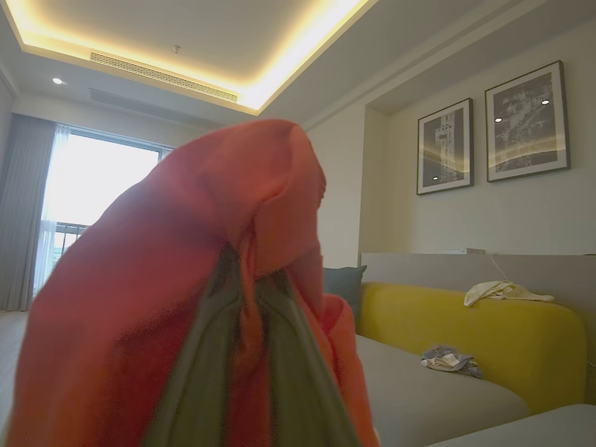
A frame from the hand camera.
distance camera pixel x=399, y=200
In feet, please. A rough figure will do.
Roughly 8 feet
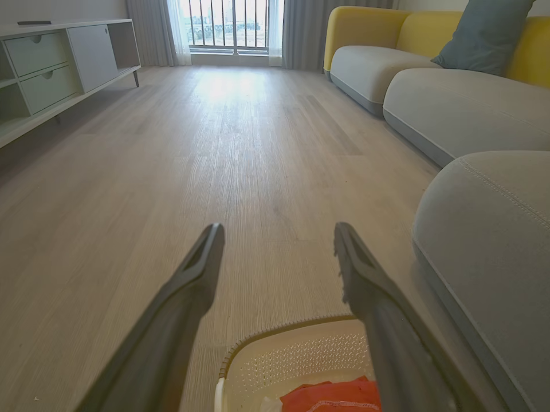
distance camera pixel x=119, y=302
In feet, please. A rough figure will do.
Roughly 2 feet
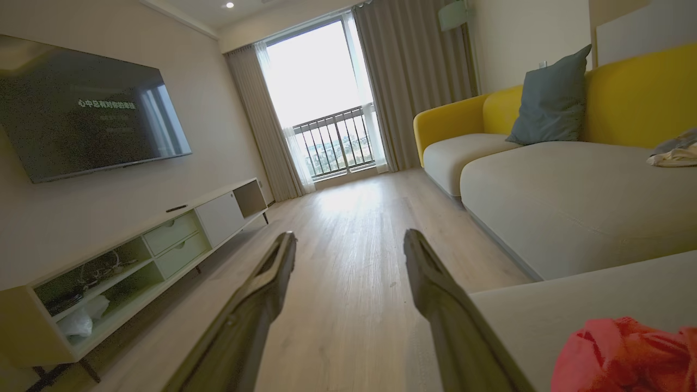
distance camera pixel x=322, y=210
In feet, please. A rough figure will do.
Roughly 9 feet
